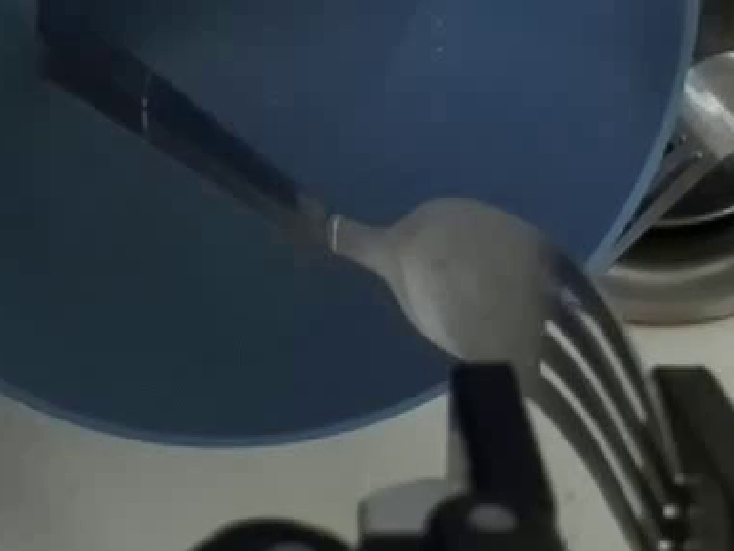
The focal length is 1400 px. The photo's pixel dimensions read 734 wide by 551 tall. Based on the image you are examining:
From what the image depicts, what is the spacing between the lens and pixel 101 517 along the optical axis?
0.343 m

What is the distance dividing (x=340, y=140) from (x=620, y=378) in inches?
6.50

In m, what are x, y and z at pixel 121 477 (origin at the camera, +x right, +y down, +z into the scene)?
(-0.061, 0.050, 0.344)

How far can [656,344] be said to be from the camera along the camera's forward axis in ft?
1.198

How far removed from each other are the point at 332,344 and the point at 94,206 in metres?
0.063

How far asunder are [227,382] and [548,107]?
3.55 inches

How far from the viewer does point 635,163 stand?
0.909ft

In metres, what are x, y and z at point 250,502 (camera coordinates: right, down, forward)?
(-0.030, 0.059, 0.361)

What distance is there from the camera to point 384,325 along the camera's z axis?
0.304 metres

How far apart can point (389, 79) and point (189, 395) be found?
88 millimetres

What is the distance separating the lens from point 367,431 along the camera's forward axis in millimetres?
363

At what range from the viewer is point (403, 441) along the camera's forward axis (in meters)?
0.365

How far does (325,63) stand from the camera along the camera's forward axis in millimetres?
322

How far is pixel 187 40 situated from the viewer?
12.43 inches

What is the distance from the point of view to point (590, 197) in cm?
28.6

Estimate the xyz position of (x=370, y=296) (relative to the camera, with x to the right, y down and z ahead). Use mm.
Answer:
(1, 5, 309)
